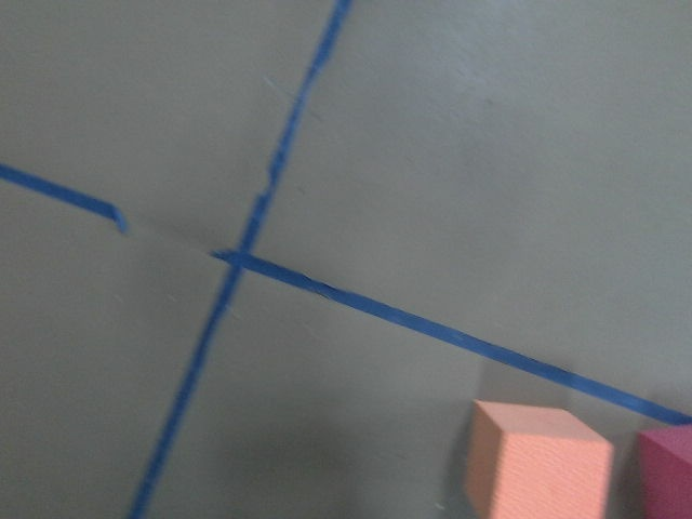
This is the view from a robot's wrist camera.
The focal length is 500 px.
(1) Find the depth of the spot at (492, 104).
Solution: Approx. 0.327 m.
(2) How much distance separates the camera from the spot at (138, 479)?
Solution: Approx. 0.332 m.
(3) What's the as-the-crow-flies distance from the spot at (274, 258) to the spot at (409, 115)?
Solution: Approx. 0.129 m.
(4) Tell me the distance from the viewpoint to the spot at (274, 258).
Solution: Approx. 0.327 m.
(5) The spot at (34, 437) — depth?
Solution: Approx. 0.331 m.
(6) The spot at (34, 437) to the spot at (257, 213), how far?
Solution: Approx. 0.211 m.
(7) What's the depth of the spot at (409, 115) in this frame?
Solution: Approx. 0.326 m.
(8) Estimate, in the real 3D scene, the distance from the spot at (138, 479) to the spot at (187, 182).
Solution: Approx. 0.200 m.
